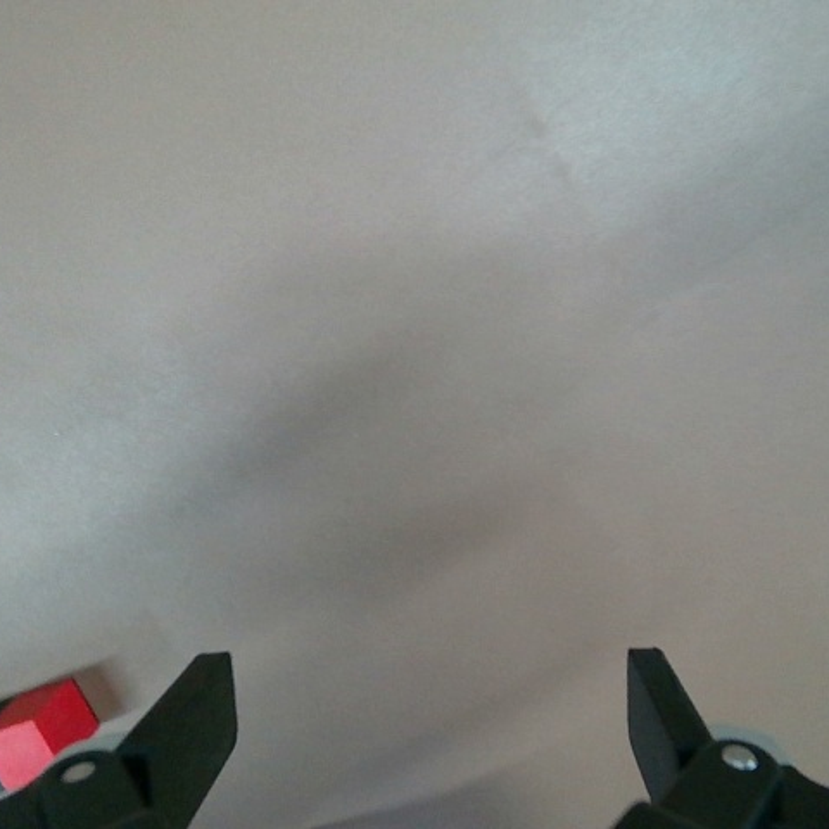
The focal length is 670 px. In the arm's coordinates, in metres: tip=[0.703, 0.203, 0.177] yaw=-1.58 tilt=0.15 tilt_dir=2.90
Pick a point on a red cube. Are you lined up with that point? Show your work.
Red cube: at (40, 726)
Going straight down, the gripper lands at: (463, 441)
Offset right in the picture ≈ -0.222 m
Offset up in the picture ≈ -0.144 m
Picture right, in the arm's axes = (cos(yaw), sin(yaw)) = (cos(-1.58), sin(-1.58)) = (-0.009, -1.000)
Picture up, in the arm's axes = (-sin(yaw), cos(yaw)) = (1.000, -0.009)
Move = offset right · picture right + offset up · picture up = -0.222 · (-0.009, -1.000) + (-0.144) · (1.000, -0.009) = (-0.142, 0.223) m
Goal = tip + move = (0.703, 0.203) + (-0.142, 0.223) = (0.561, 0.426) m
Length of the move = √((-0.142)² + 0.223²) = 0.264 m
Lined up (within 0.02 m)? 0.264 ≥ 0.02, so no
